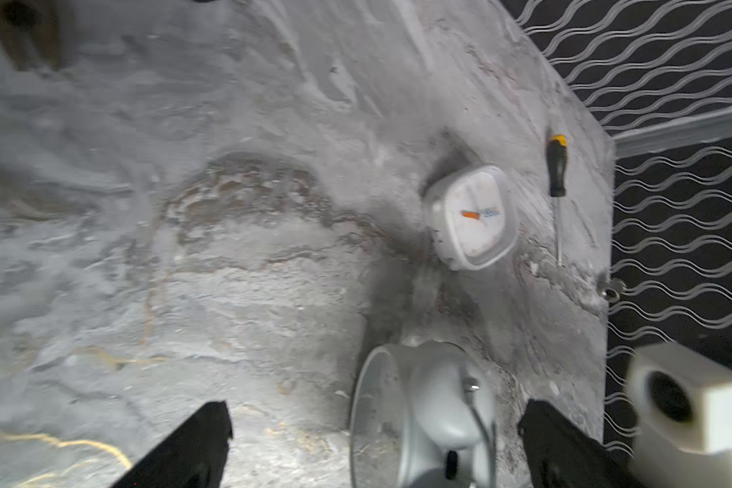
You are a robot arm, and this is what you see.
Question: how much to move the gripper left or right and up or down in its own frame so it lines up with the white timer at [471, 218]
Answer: 9.3 cm to the right, 4.3 cm down.

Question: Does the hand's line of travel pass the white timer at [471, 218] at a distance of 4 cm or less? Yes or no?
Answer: no

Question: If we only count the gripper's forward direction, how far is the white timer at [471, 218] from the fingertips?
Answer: Roughly 23.9 cm.

